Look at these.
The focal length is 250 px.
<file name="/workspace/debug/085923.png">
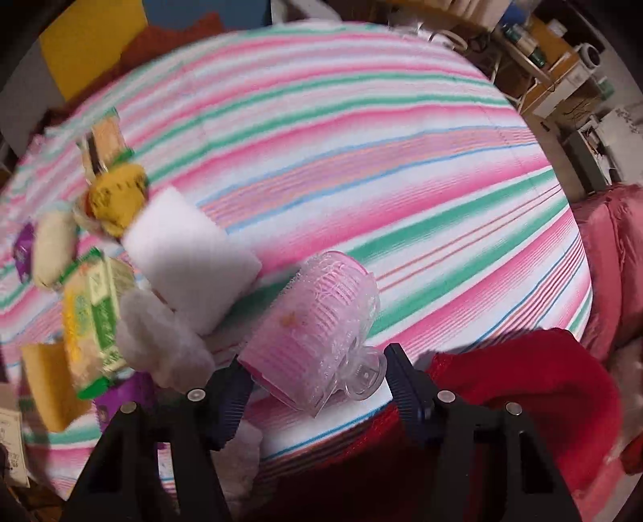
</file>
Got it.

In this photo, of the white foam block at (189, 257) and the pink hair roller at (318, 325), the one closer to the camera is the pink hair roller.
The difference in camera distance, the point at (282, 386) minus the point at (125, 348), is -2.5 centimetres.
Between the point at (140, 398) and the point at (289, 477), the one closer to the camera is the point at (140, 398).
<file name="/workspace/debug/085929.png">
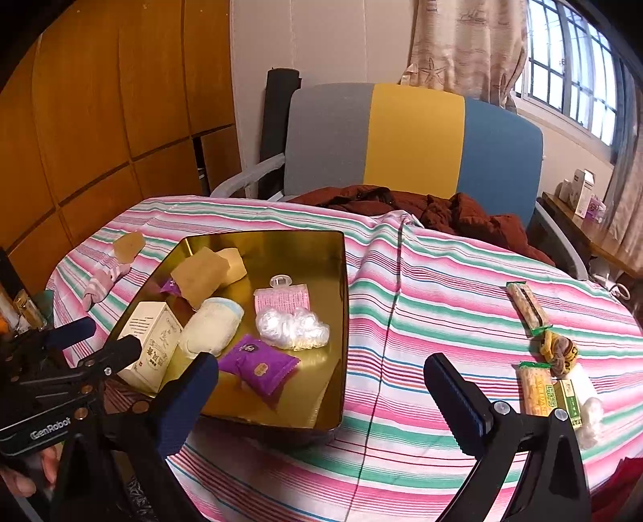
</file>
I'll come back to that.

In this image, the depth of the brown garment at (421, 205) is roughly 73.1 centimetres.
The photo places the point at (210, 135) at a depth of 113.7 centimetres.
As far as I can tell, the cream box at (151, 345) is 21.5 centimetres from the camera.
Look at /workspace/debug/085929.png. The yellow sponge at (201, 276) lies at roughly 28.3 centimetres from the camera.
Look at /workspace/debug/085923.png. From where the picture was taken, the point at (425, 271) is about 17.6 centimetres away.
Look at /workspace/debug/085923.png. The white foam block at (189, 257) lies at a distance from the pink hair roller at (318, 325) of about 10.5 centimetres.
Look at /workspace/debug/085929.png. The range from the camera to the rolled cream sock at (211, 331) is 24.0 centimetres.
